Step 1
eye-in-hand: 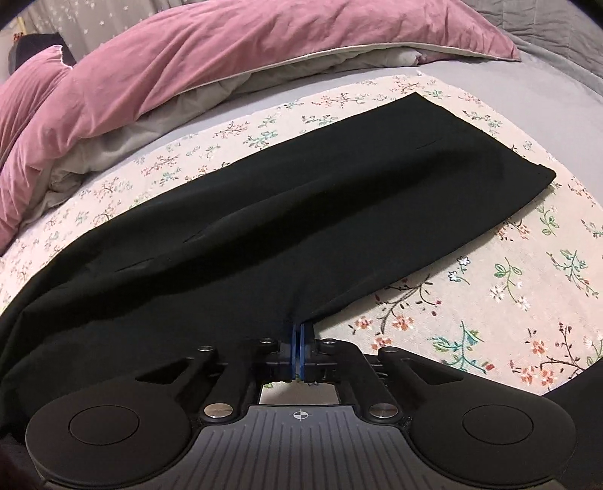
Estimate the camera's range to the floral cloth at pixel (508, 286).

5.6 in.

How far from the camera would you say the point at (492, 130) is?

9.5 in.

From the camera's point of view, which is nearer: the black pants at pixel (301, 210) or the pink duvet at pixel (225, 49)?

The black pants.

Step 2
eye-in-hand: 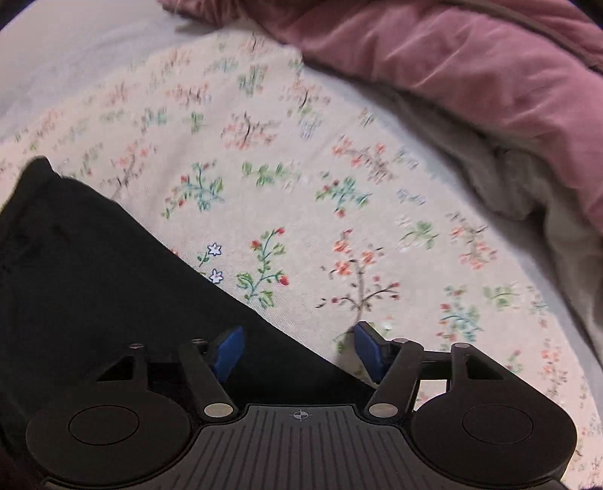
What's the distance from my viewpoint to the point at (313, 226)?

7.5 in.

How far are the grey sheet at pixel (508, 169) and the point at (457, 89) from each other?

3.4 in.

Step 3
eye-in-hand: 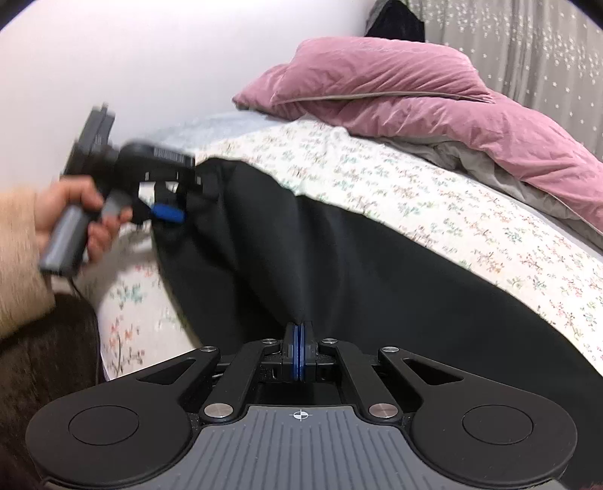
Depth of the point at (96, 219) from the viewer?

8.5 in.

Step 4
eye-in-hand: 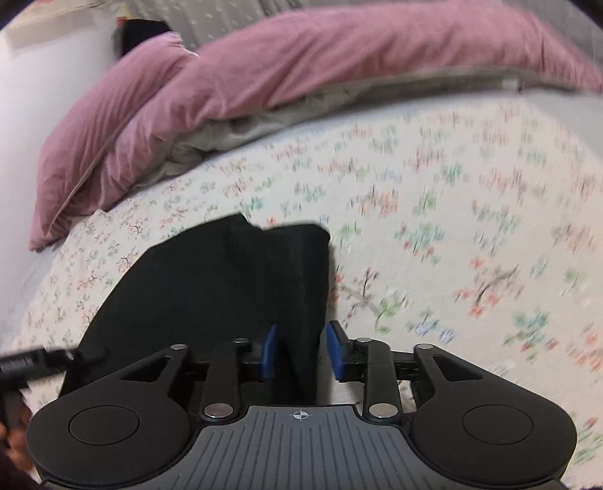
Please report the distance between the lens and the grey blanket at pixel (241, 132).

19.6 in.

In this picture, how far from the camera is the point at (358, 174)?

12.6 in.

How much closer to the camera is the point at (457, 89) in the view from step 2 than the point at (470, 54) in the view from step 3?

52.0 in.

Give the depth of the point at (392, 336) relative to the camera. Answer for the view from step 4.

7.0 in.

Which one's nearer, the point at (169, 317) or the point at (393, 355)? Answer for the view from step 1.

The point at (393, 355).

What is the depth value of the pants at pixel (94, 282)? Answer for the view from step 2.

5.6 in.

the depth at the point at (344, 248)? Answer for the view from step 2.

7.3 in.

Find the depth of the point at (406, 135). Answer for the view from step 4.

14.1 in.

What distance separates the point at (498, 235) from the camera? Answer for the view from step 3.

15.7 in.

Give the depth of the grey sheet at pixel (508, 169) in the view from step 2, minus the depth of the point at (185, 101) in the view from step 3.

-33.9 in.

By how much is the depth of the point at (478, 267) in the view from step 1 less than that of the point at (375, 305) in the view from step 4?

1.7 in.

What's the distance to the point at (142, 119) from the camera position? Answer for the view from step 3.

37.6 in.

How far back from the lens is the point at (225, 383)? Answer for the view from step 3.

2.6 in.

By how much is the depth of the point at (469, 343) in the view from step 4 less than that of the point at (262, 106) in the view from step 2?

3.3 in.

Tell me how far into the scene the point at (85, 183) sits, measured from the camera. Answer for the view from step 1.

15.3 in.

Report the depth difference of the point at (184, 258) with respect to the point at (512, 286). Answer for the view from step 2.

-1.2 in.

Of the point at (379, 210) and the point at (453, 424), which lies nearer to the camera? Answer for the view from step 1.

The point at (453, 424).

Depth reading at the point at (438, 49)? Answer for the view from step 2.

6.9 in.

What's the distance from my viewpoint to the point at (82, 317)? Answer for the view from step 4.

12.9 in.

